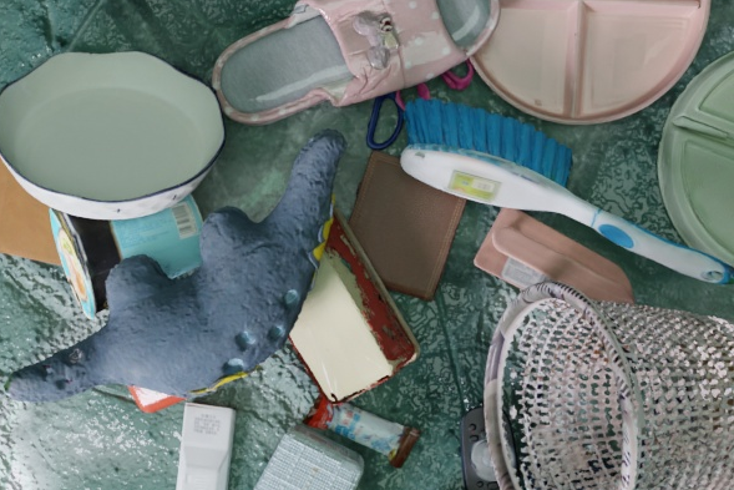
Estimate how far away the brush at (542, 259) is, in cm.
103.4
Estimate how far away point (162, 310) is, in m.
0.921
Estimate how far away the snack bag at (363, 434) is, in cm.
107.5
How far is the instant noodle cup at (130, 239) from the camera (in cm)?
104.1
